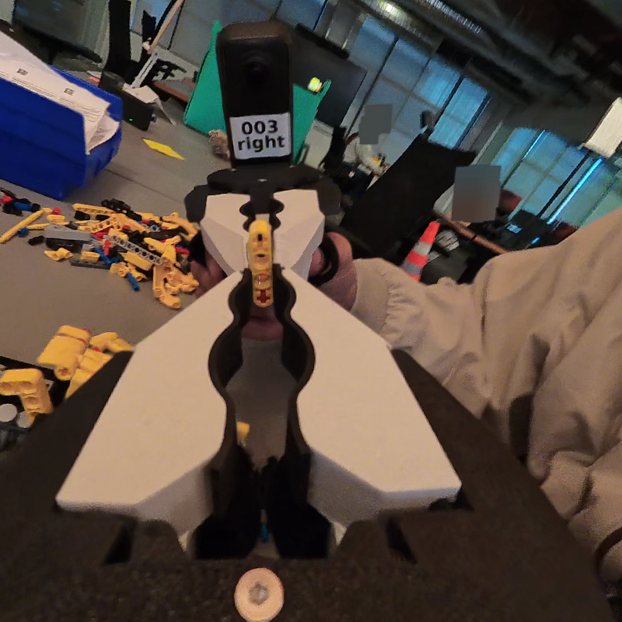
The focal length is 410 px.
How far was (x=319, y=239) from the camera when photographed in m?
0.203

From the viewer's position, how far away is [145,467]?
0.217 ft

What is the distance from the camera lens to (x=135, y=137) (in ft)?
2.801

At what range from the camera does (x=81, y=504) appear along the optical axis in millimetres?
60

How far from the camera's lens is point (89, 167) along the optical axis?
434 millimetres

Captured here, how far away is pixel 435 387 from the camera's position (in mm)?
89

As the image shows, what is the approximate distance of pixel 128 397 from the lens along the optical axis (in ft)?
0.258
